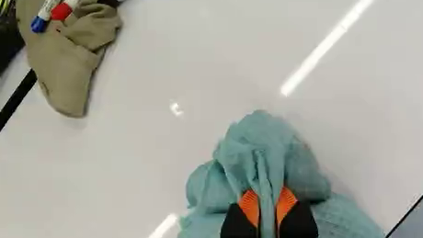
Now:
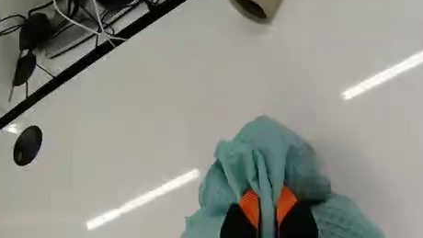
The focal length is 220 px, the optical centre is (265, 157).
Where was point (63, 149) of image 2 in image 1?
out of view
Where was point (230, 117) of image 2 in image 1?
[72, 229]
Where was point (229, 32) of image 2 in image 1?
[54, 137]
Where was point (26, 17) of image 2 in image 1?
out of view
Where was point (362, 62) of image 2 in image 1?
[172, 135]
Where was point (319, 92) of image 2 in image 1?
[143, 177]
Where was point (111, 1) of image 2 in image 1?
out of view
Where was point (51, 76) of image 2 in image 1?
out of view
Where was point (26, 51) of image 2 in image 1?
out of view
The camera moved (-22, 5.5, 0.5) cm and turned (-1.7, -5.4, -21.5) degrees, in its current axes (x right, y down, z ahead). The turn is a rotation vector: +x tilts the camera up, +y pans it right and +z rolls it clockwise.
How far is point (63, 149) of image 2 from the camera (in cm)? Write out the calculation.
Match in image 1: out of view, so can't triangulate
Depth: about 40.1 cm
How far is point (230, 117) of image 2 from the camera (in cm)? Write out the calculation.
Match in image 1: (72, 229)
Lens distortion: small
With the camera's turn undone = (72, 229) rotated by (1.7, 5.4, 21.5) degrees = (96, 151)
Shift in x = 96 - 230 = -134 px
Pixels from centre = 96 - 265 = -169 px
Depth = (focal length * move right - pixels from centre * move ahead) / shift = (220 * (-22) - (-169) * 0.5) / (-134) = (-4840 - (-84.5)) / (-134) = -4755.5 / (-134) = 35.5 cm
